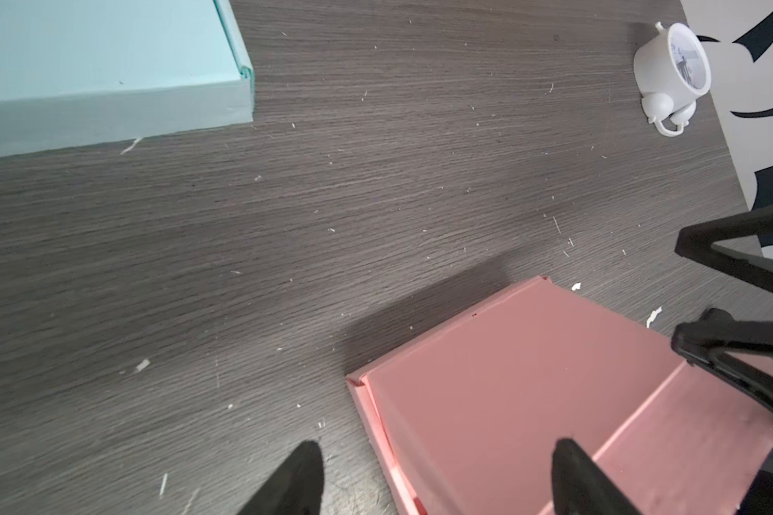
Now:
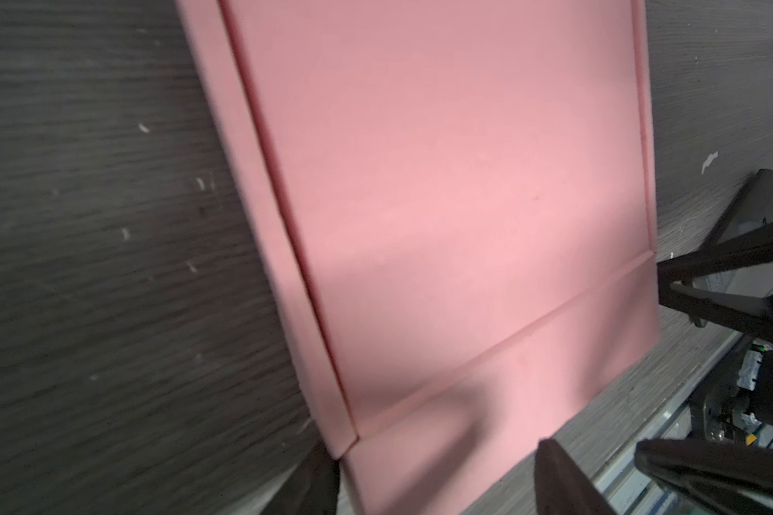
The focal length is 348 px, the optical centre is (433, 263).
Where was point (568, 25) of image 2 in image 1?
[491, 320]
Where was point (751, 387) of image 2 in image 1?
[738, 508]
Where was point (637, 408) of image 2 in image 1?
out of view
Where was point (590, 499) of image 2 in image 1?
on the gripper
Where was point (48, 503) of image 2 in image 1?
out of view
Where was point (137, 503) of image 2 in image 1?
out of view
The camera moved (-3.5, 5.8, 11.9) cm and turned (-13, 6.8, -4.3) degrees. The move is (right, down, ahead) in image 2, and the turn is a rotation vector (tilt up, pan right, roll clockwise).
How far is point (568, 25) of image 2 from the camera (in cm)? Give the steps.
Match in image 1: (491, 320)
Lens distortion: small, but non-square pixels can throw off triangulation
Depth ≈ 11.5 cm
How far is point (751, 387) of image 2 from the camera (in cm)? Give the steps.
Match in image 1: (738, 508)
Lens distortion: small, but non-square pixels can throw off triangulation
Depth ≈ 30.5 cm
